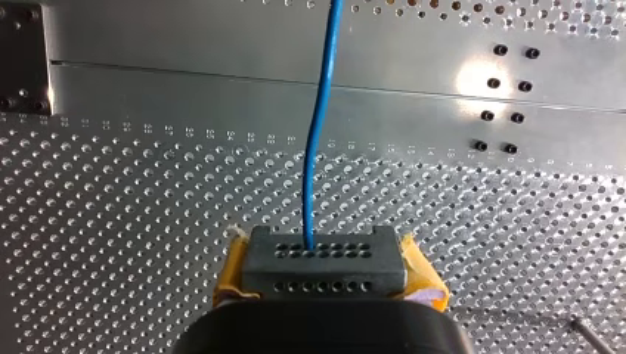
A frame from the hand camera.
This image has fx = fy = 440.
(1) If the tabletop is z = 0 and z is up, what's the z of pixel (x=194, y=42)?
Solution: approximately 0 inches
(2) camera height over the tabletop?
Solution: approximately 17 inches
